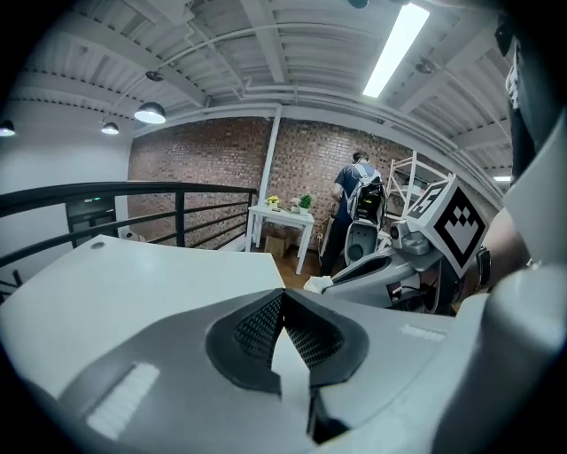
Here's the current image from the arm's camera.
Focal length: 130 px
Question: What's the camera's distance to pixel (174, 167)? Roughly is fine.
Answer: Maybe 2.6m.

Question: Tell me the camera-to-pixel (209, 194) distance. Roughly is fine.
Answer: Approximately 2.6m.

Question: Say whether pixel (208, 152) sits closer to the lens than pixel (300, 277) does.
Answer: No.

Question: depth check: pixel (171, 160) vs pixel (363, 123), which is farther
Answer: Pixel (171, 160) is deeper.

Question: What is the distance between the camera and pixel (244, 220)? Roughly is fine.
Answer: 2.6m or so.

